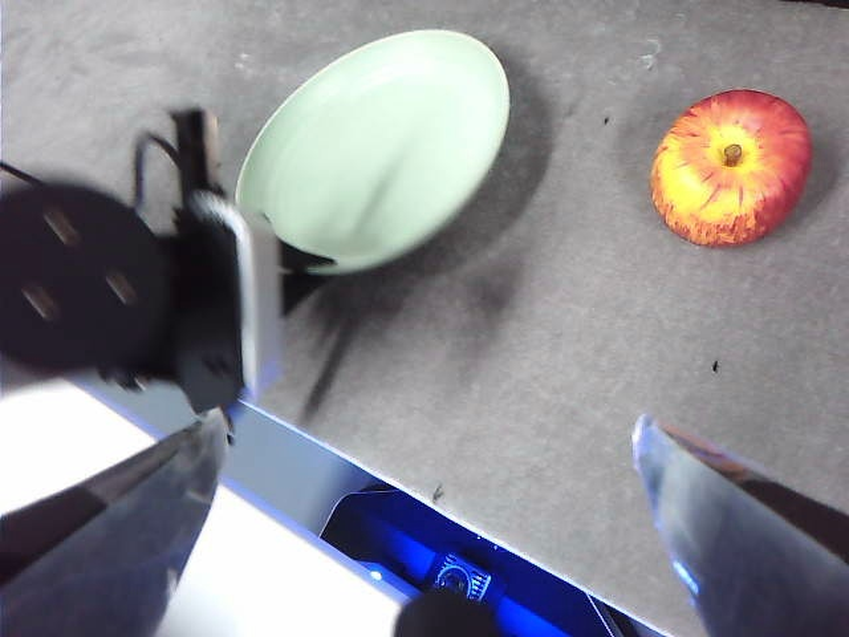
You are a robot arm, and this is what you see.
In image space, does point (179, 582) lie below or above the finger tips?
Below

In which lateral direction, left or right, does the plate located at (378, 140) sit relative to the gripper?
Left

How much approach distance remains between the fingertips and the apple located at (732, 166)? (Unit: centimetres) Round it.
Roughly 17 cm

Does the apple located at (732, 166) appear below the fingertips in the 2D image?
No

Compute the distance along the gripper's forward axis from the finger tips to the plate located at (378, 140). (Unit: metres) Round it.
Roughly 0.33 m

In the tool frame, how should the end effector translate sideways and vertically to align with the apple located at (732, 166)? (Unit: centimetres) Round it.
14 cm right, 4 cm up

